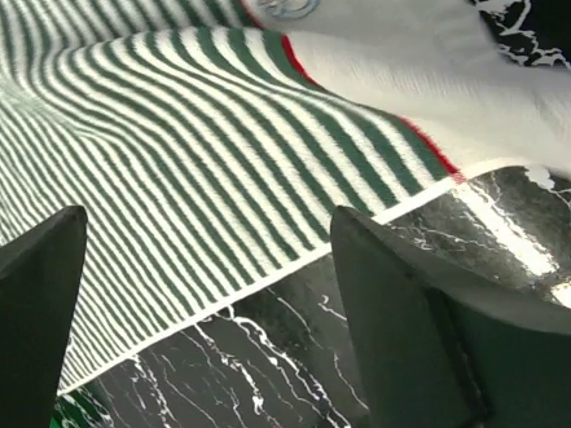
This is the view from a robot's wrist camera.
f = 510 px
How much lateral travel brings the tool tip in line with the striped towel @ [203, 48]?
0.3 cm left
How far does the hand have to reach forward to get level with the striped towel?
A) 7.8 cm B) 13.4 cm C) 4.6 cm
B
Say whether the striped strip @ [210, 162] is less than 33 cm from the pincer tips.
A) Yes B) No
A
